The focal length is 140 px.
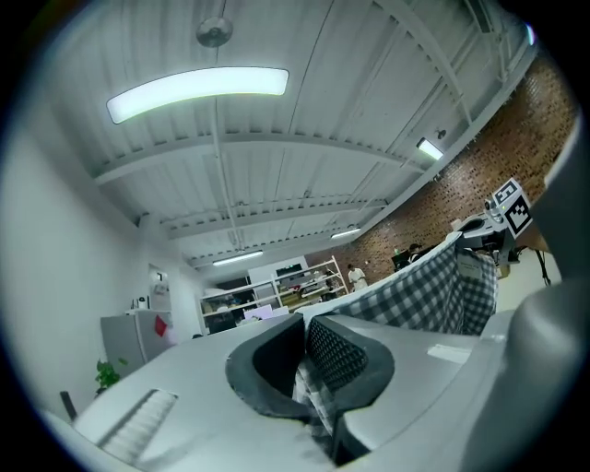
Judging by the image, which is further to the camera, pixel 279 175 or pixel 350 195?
pixel 350 195

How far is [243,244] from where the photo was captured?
345.0 centimetres

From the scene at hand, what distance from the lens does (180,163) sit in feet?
3.69

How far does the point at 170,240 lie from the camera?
1846 millimetres

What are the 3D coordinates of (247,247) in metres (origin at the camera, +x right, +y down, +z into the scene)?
(-1.389, 0.225, 3.679)

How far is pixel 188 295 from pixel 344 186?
398.6cm

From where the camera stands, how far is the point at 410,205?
10.264ft

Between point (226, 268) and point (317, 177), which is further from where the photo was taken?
point (226, 268)

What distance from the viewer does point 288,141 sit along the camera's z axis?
125.6 centimetres

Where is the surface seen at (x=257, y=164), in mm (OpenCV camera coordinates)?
(-501, -925, 1562)

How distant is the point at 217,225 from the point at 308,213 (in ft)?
5.71

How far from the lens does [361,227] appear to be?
15.678 ft

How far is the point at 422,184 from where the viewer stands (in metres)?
2.68

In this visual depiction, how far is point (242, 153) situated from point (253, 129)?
0.30 meters

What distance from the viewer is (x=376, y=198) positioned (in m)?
3.53

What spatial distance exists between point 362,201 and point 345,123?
7.856 feet

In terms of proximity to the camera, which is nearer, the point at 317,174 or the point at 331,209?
the point at 317,174
